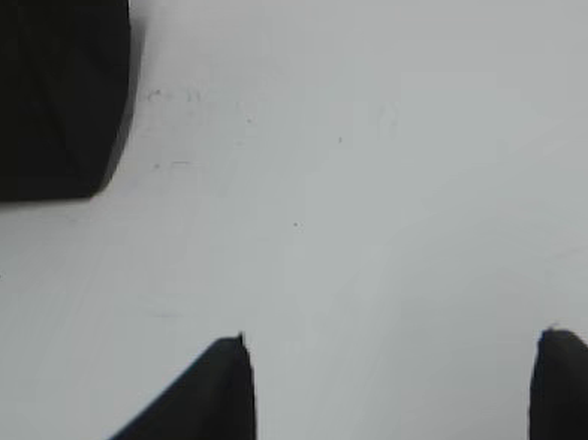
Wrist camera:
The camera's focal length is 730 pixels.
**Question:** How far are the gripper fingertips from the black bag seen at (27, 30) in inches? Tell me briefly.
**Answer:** 12.2 in, roughly.

